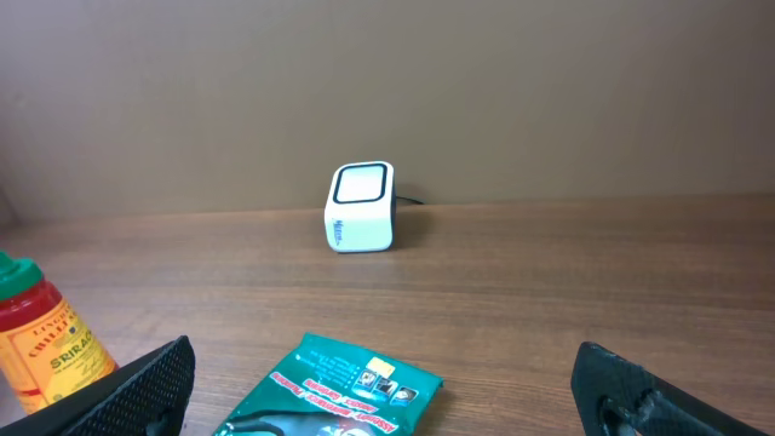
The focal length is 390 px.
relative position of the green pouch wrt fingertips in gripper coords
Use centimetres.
Left by 3.7 cm, then down by 17.6 cm, then forward by 14.6 cm.
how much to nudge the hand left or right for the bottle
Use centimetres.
Left by 22.8 cm.
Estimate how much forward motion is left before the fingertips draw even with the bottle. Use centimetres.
13.1 cm.
